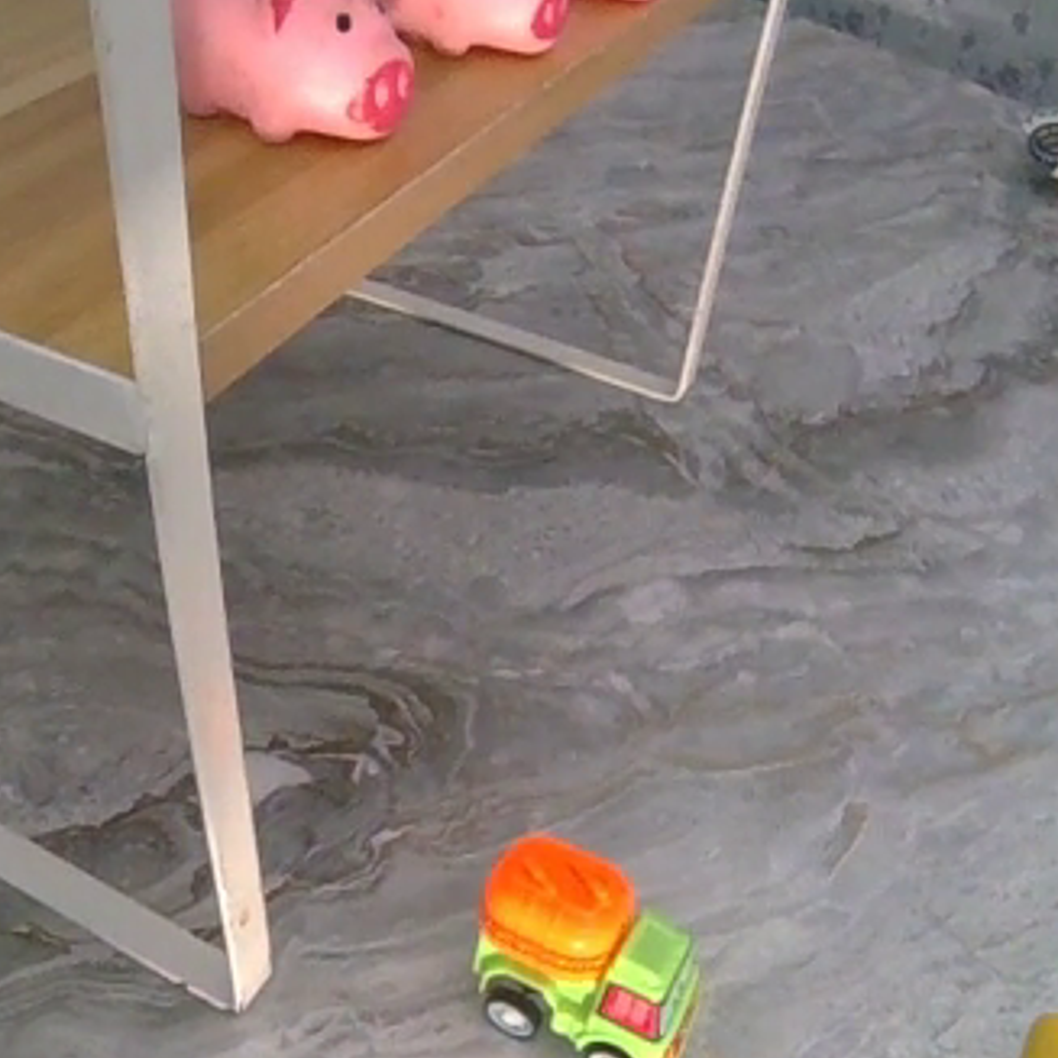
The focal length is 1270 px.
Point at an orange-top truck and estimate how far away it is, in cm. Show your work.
Position in the image: (584, 965)
Edges: (483, 914), (694, 1013)
Apparent size = sqrt((694 - 483)^2 + (1013 - 914)^2) = 233 px
Physical size ≈ 5.0 cm
Distance = focal length * physical size / apparent size = 1270 * 5.0 / 233 = 27.3 cm
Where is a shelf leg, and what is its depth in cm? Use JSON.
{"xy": [182, 454], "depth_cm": 18.1}
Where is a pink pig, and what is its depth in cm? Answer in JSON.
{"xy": [289, 50], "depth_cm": 21.5}
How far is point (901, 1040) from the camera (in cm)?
27.8
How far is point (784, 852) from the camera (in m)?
0.32
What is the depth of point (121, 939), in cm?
29.1
